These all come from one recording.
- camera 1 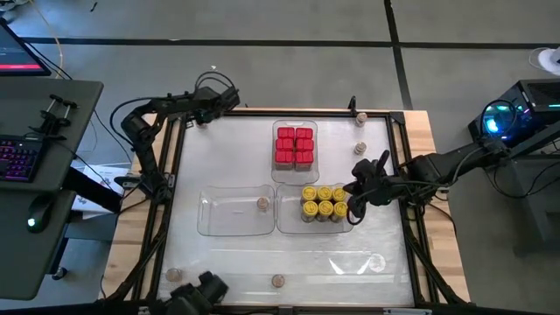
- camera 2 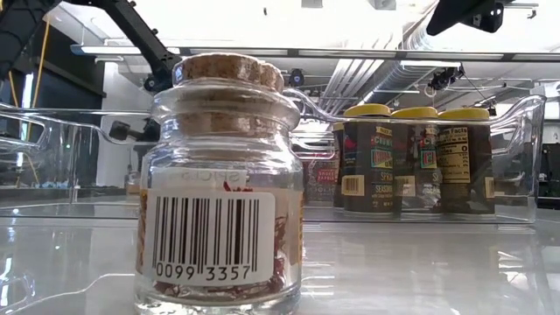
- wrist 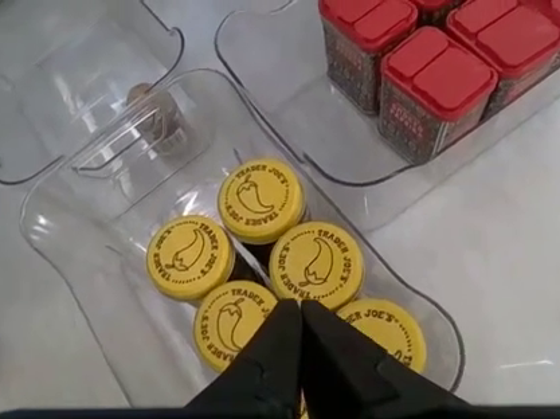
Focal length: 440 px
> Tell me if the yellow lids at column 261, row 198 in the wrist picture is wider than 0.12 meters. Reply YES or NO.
NO
